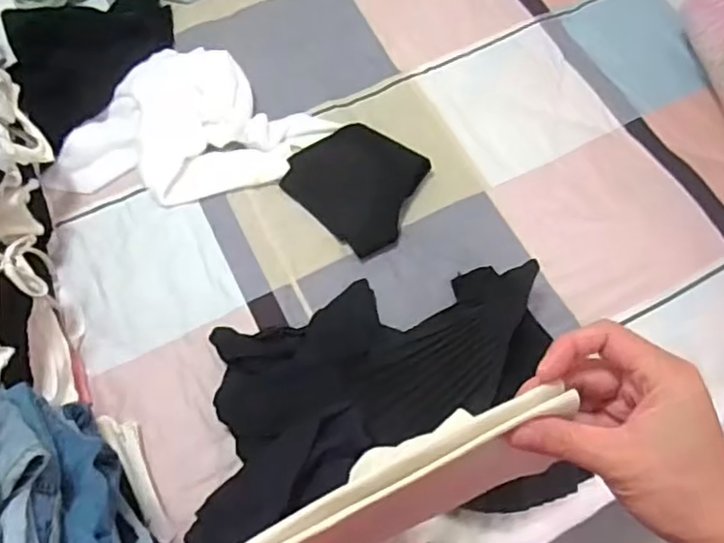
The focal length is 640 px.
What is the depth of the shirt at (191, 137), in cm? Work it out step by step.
Edge pixels: (76, 128), (341, 126)
Physical size ~ 48.4 cm
Apparent size = sqrt((341 - 76)**2 + (128 - 126)**2) = 265 px
Distance = focal length * physical size / apparent size = 640 * 48.4 / 265 = 116.9 cm
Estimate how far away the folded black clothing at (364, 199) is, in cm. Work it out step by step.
Edge pixels: (288, 159), (401, 219)
Physical size ~ 23.0 cm
Apparent size = sqrt((401 - 288)**2 + (219 - 159)**2) = 128 px
Distance = focal length * physical size / apparent size = 640 * 23.0 / 128 = 115.0 cm
